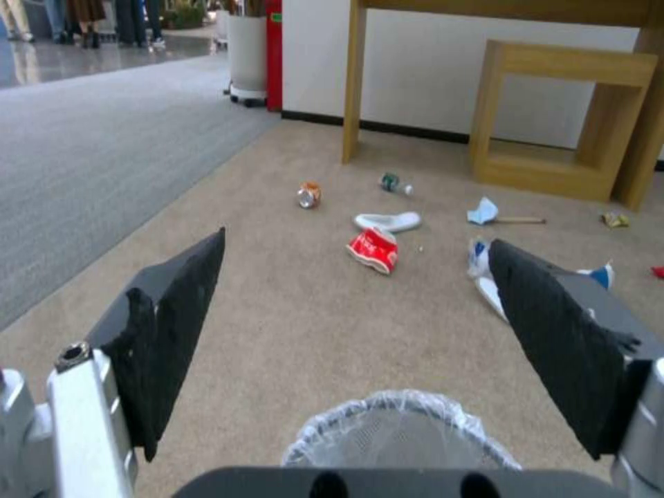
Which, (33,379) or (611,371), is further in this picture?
(33,379)

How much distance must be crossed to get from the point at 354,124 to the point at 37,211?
1.384m

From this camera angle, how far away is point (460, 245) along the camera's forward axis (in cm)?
119.6

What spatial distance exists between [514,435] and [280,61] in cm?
222.3

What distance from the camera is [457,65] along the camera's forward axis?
2.080 metres

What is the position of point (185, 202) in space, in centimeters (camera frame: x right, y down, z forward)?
(-58.5, -14.5, 133.8)

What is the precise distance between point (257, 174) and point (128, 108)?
1451mm

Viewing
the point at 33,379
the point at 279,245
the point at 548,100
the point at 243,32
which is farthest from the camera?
the point at 243,32

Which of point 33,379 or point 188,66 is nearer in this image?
point 33,379

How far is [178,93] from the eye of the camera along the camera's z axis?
112.29 inches

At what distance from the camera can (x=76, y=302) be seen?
0.873 m

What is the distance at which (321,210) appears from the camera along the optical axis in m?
1.336

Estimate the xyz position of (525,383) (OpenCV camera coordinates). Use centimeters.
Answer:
(43.2, 22.4, 75.3)

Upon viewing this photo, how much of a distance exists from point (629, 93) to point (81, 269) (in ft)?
7.136

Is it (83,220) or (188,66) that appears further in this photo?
(188,66)

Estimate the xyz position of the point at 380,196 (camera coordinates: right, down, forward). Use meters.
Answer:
(0.208, -0.176, 1.469)

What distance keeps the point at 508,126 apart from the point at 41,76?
3.953 metres

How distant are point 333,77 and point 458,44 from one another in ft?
2.566

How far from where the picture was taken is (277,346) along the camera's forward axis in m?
0.803

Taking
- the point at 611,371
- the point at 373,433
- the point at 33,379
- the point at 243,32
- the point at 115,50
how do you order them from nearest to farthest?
the point at 611,371 < the point at 373,433 < the point at 33,379 < the point at 243,32 < the point at 115,50

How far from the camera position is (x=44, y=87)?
2.740 meters

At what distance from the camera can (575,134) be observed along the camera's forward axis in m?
2.031

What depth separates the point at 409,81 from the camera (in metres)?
2.167
